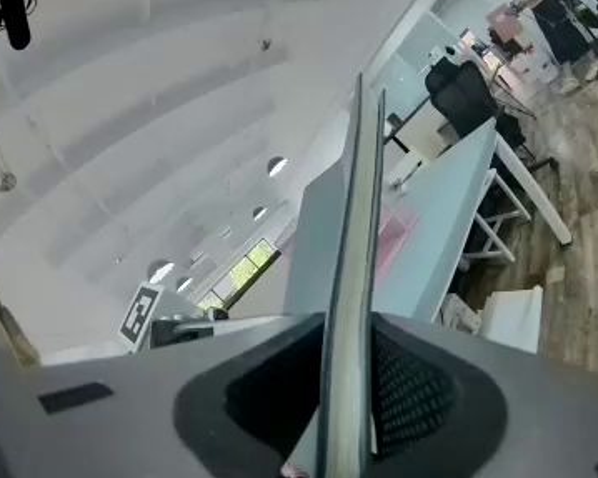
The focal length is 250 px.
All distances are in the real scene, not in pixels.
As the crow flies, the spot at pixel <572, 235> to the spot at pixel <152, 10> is 3.75 m.
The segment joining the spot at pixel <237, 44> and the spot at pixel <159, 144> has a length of 1.83 m.
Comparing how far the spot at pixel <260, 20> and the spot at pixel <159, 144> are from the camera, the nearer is the spot at pixel <260, 20>.
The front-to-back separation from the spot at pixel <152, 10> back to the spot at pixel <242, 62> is 1.49 m.
